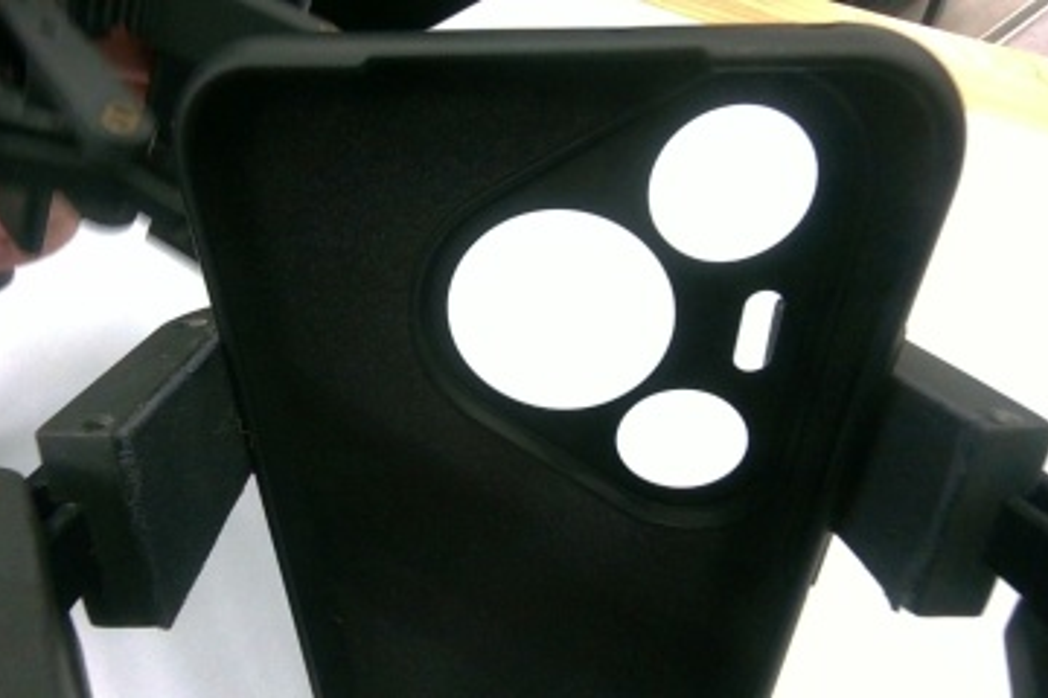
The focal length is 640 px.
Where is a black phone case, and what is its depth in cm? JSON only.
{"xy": [502, 571], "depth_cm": 9.0}
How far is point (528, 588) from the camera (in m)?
0.091
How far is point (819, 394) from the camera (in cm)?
7.6
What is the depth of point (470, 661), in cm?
10.0
